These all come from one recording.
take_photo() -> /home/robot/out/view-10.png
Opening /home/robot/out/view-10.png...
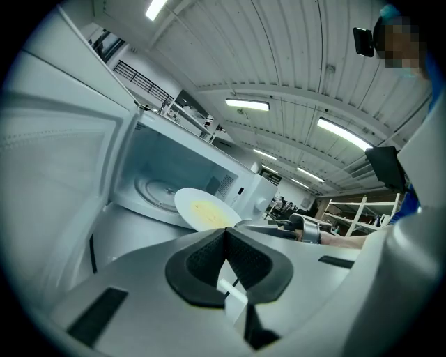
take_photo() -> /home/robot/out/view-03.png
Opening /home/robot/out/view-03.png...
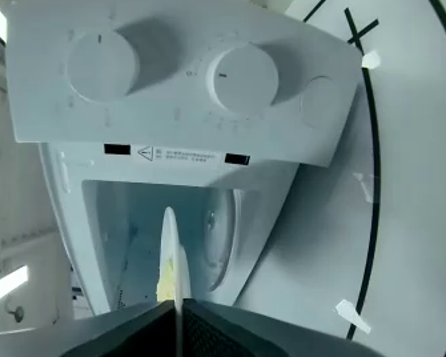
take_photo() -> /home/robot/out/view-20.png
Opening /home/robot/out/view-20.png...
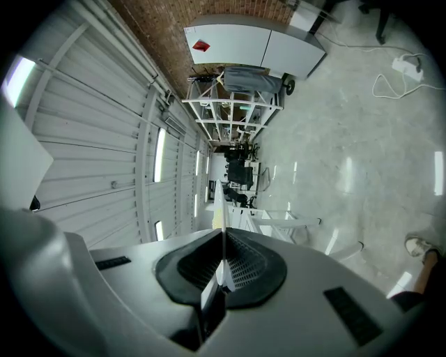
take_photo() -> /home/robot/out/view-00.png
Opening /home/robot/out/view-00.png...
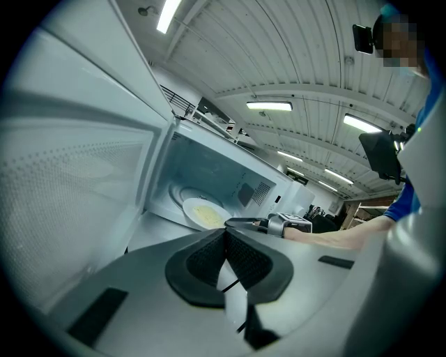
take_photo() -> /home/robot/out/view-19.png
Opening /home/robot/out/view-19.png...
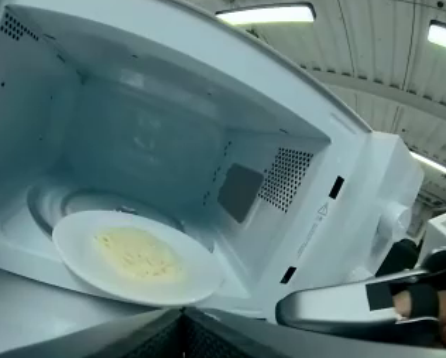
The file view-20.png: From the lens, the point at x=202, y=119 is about 261.7 cm away.
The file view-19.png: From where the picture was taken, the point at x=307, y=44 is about 282.1 cm away.
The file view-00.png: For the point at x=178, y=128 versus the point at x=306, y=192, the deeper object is the point at x=306, y=192.
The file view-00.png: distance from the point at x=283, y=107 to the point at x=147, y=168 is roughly 253.1 cm
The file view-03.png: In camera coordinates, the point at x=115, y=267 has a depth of 32.8 cm.
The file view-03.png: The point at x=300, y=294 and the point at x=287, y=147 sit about 15.6 cm from each other.
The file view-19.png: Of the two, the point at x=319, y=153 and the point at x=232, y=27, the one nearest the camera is the point at x=232, y=27.
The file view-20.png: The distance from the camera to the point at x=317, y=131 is 90.9 cm.
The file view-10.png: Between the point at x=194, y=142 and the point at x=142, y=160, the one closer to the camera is the point at x=194, y=142.
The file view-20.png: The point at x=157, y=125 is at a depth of 230.1 cm.
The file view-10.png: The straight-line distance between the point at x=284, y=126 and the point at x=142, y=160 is 339.6 cm.
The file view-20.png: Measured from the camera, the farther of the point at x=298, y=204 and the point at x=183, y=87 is the point at x=183, y=87.
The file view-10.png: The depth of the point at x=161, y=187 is 36.2 cm.
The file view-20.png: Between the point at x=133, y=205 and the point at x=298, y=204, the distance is 300.6 cm.
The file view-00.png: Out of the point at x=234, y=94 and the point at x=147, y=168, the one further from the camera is the point at x=234, y=94.
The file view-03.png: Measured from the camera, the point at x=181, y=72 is 10.8 cm away.
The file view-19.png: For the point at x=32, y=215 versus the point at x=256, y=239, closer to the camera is the point at x=32, y=215.
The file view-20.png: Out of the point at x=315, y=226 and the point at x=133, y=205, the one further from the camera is the point at x=133, y=205.
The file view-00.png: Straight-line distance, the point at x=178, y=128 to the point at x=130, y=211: 18.2 cm.
